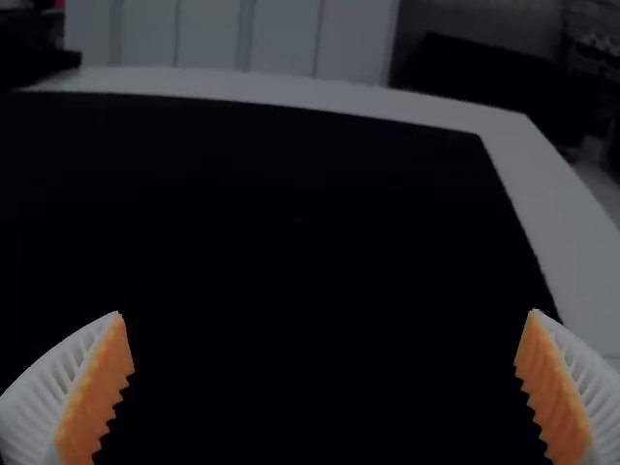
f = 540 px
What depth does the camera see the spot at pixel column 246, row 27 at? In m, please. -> The spot at pixel column 246, row 27 has a depth from the camera of 3.182 m.
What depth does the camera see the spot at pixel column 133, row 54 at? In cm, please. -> In this image, the depth of the spot at pixel column 133, row 54 is roughly 329.6 cm.
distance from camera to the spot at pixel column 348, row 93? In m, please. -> Measured from the camera, the spot at pixel column 348, row 93 is 0.970 m away.
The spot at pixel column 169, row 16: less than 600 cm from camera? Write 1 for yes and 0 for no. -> 1
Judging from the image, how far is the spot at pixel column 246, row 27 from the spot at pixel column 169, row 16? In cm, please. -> Going straight from the spot at pixel column 246, row 27 to the spot at pixel column 169, row 16 covers 54.7 cm.
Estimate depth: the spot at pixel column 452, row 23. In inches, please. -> The camera sees the spot at pixel column 452, row 23 at a depth of 134.8 in.
